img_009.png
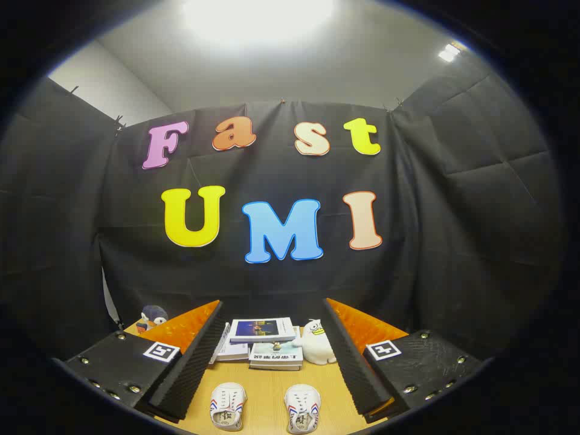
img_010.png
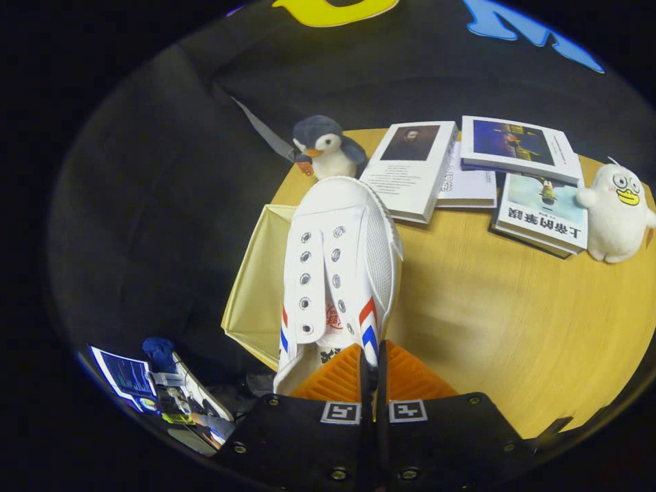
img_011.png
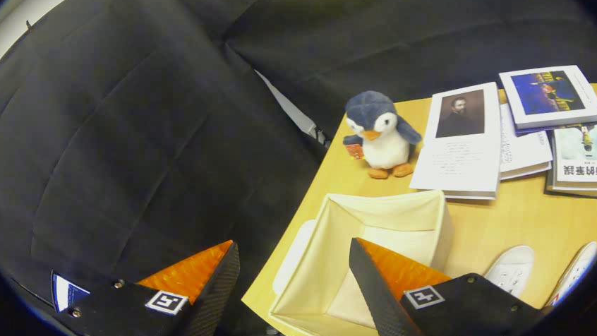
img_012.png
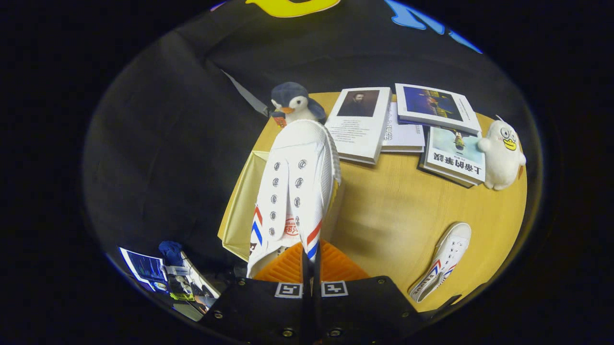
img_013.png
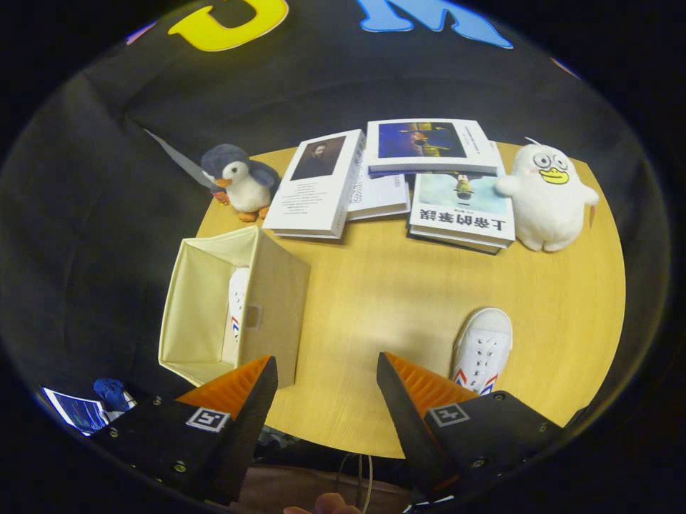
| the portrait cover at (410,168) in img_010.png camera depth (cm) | 37.6 |
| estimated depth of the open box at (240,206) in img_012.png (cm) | 32.5 |
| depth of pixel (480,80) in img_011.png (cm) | 42.1 |
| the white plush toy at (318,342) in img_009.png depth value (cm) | 47.2 |
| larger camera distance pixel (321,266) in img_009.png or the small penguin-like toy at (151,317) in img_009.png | pixel (321,266) in img_009.png |
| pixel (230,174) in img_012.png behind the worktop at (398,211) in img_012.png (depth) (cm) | 56.7 |
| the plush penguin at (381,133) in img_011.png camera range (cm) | 40.8 |
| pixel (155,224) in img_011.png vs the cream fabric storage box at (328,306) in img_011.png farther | pixel (155,224) in img_011.png |
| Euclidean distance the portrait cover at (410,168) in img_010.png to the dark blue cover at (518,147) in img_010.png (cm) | 21.9 |
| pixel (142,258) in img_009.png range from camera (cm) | 75.8 |
